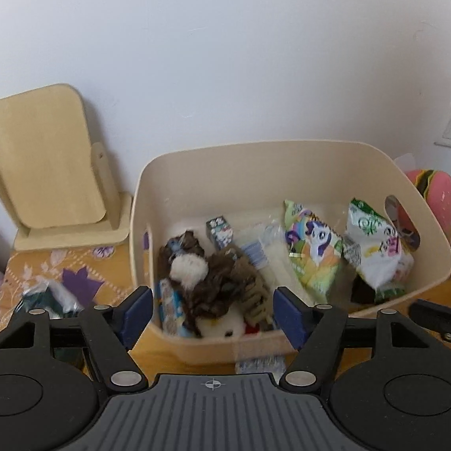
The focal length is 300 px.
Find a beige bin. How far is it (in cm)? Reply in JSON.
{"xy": [294, 153], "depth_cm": 33.2}
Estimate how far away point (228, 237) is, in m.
0.346
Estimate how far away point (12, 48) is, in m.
0.244
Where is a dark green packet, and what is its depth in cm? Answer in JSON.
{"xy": [48, 299], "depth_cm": 26.8}
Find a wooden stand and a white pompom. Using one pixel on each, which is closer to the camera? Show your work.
Wooden stand: at (48, 169), depth ≈ 32.1 cm
White pompom: at (199, 276), depth ≈ 27.9 cm
Depths: 27.9 < 32.1
Closer: white pompom
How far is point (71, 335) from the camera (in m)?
0.085
